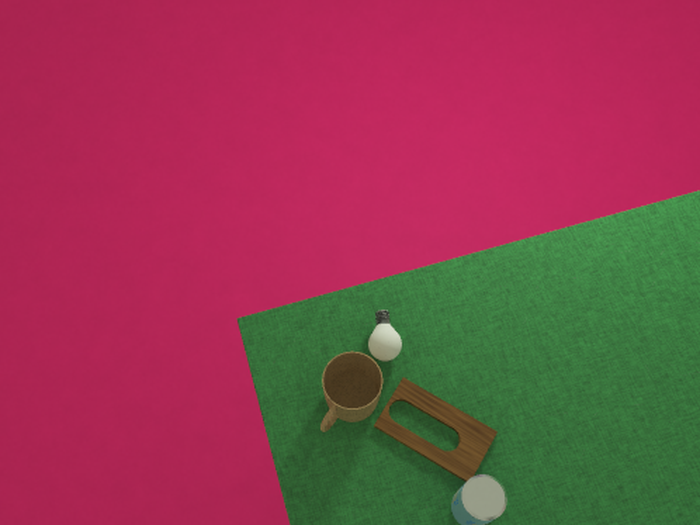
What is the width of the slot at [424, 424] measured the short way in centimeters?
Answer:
4 cm.
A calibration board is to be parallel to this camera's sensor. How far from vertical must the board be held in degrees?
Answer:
63°.
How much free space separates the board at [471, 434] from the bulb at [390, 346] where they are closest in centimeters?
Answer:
4 cm.
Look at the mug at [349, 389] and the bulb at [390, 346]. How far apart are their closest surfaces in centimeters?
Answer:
3 cm.
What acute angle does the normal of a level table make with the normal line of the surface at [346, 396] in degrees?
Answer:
0°.
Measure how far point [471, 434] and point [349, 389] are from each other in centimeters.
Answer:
22 cm.
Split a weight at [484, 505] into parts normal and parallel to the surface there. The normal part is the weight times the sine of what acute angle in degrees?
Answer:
90°.
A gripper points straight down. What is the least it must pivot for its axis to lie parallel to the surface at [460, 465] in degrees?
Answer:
89°.
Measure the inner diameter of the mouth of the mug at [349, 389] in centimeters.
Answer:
9 cm.
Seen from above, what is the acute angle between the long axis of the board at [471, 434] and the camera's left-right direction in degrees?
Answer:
31°.
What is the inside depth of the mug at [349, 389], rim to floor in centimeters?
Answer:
9 cm.
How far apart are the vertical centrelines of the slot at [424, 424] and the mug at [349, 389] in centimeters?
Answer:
13 cm.
